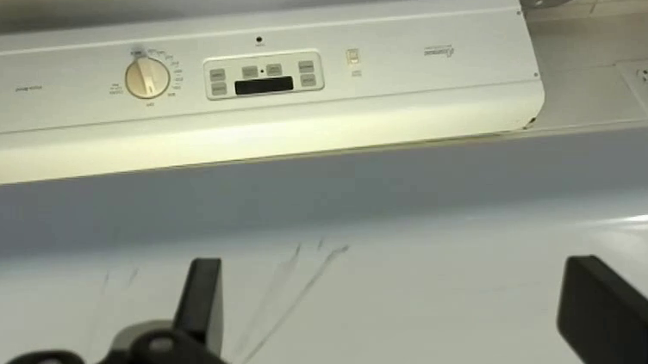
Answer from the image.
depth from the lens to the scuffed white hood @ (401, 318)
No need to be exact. 255 mm
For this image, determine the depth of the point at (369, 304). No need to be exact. 246 mm
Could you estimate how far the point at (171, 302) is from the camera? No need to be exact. 225 mm
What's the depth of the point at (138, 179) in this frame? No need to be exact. 231 mm
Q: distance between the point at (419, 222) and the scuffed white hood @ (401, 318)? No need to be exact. 48 mm
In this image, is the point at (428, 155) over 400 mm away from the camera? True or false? false
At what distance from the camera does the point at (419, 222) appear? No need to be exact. 229 mm
